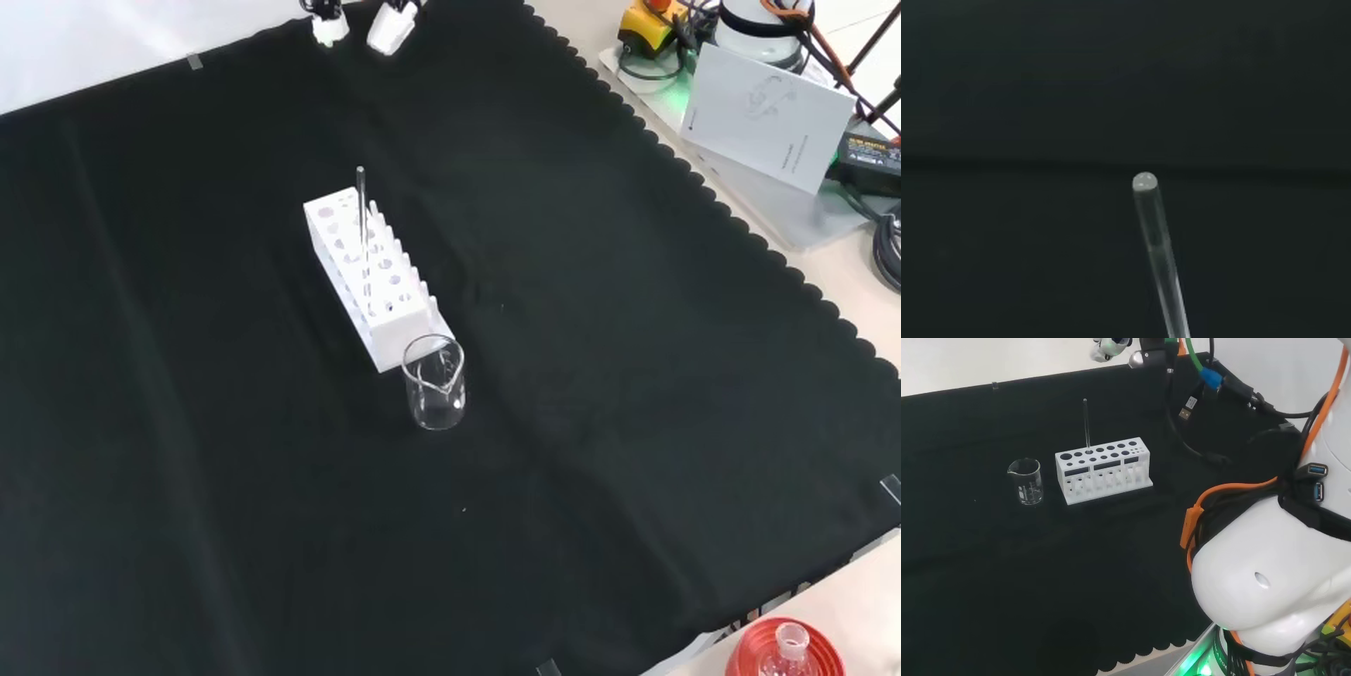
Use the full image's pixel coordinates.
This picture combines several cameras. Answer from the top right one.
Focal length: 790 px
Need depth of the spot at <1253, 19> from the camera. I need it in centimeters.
76.6 centimeters

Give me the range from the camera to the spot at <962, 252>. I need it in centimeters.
56.8 centimeters

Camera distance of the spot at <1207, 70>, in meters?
0.707 meters

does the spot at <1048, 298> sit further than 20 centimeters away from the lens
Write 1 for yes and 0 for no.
1

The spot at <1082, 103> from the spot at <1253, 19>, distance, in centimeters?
20.2 centimeters

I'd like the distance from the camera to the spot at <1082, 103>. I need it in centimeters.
68.7 centimeters

